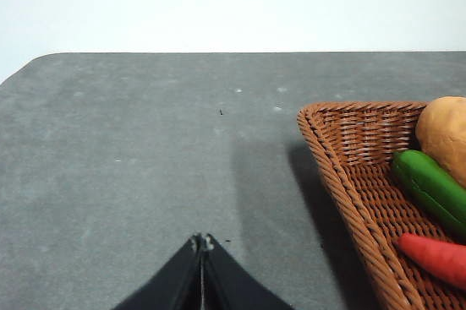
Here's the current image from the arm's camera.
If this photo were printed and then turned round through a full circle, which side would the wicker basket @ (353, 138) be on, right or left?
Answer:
Right.
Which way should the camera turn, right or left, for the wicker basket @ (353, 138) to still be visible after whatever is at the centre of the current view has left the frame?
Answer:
Right.
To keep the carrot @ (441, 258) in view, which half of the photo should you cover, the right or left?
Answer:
Left.
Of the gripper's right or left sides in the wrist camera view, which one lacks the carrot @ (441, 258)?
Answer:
Left.
